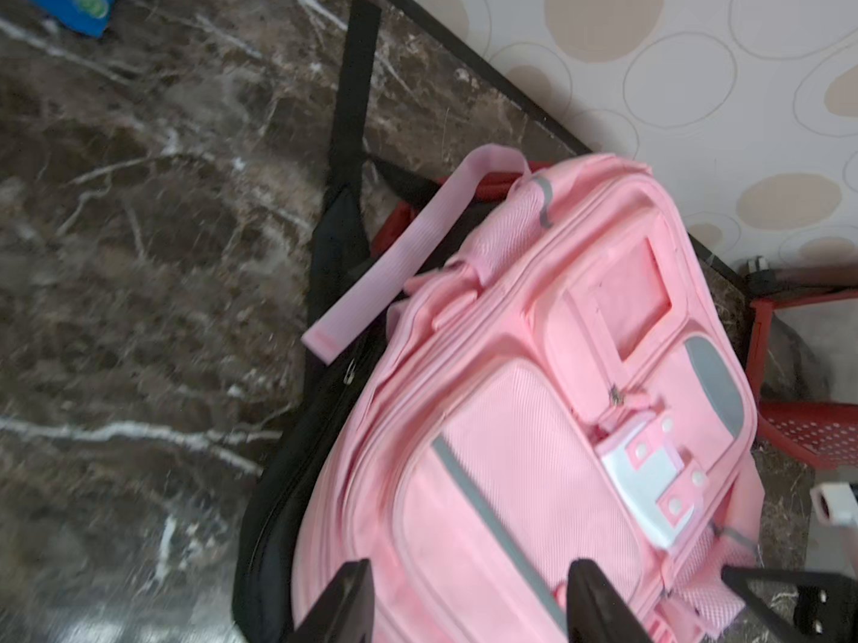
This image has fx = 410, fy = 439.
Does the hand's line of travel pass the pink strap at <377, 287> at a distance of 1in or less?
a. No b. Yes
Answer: a
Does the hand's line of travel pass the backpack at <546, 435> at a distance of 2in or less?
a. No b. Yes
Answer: a
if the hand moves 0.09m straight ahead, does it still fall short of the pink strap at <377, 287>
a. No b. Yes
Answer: b
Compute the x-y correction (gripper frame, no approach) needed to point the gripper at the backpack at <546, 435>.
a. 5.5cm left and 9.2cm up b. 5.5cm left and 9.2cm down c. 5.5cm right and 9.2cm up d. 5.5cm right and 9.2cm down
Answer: d
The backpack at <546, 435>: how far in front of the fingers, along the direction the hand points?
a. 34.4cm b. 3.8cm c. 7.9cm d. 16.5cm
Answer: d
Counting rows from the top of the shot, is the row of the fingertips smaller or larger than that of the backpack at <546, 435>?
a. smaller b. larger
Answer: b
